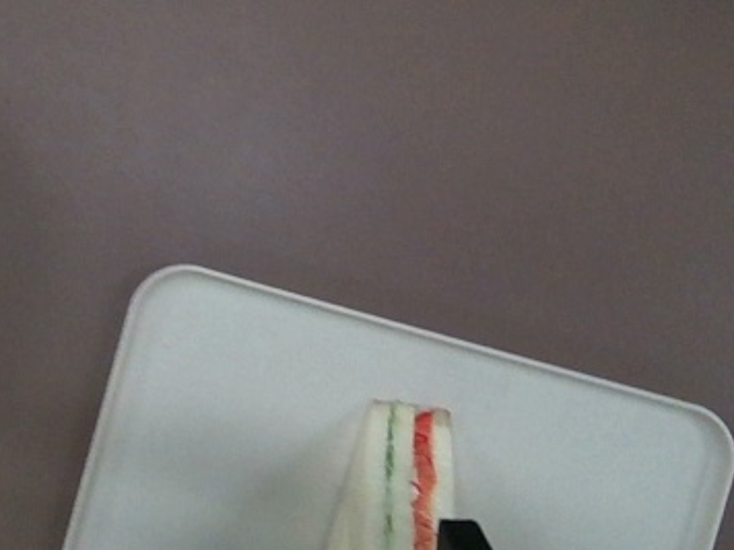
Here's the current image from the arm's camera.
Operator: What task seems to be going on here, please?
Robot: Possibly picking up or placing a sandwich-like item
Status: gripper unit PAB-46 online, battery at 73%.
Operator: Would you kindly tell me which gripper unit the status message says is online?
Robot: The gripper unit reported online is PAB-46.
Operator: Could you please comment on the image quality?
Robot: Dim, slightly soft and grainy
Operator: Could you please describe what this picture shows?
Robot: A wedge-shaped item with white, green and red layers, resembling a sandwich, sits on a pale rectangular tray on a brownish-grey surface, with a dark object partly visible at the bottom edge.
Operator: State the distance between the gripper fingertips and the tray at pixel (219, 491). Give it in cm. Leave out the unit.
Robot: 32.8
